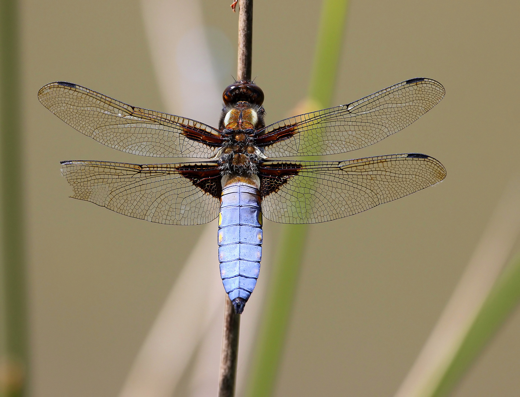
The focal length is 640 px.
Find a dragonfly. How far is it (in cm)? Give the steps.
Position in the image: (247, 165)
Endpoints: (63, 165), (437, 162)
Span in the image = √((437 - 63)² + (165 - 162)²) = 374 px
Actual span ≈ 6.8 cm
Distance from the camera = focal length × actual span / span in the image = 640 × 6.8 / 374 = 11.6 cm
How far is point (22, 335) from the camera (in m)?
0.078
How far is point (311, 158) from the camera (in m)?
0.119
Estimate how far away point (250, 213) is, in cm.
11.1
